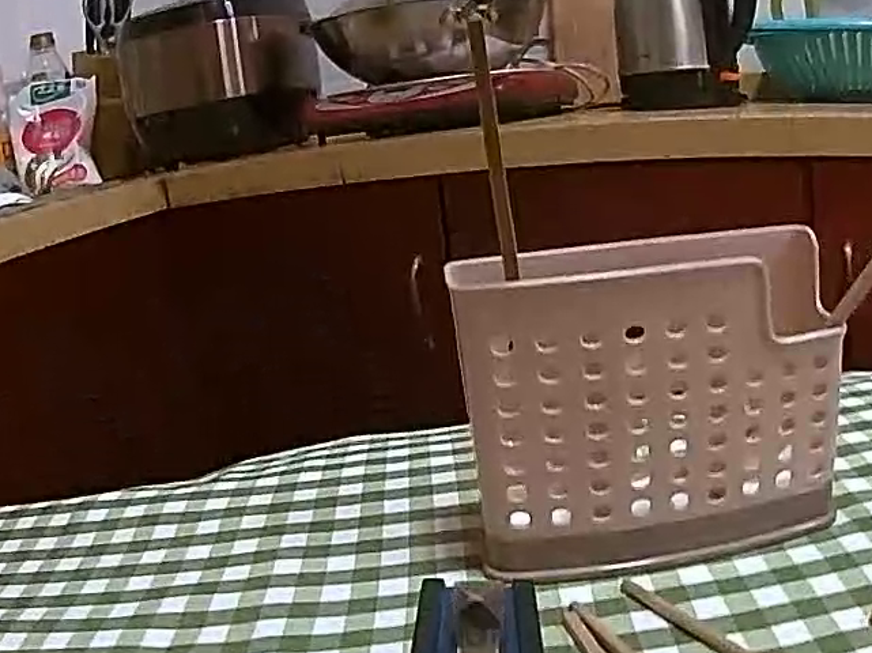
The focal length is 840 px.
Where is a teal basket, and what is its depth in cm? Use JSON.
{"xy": [822, 59], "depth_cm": 91.8}
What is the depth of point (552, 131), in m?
0.76
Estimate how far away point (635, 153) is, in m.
0.75
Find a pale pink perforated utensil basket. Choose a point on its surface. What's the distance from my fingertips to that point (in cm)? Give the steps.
Where the fingertips would meet: pixel (477, 621), depth ≈ 13.1 cm
Pale pink perforated utensil basket: pixel (649, 391), depth ≈ 36.4 cm
Forward = object depth - fingertip depth = 36.4 - 13.1 = 23.3 cm
Right of the fingertips ≈ 7.5 cm
Down from the fingertips ≈ -4.0 cm
Total distance = √(forward² + right² + down²) = √(23.3² + 7.5² + (-4.0)²) = 24.8 cm
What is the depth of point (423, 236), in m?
0.86
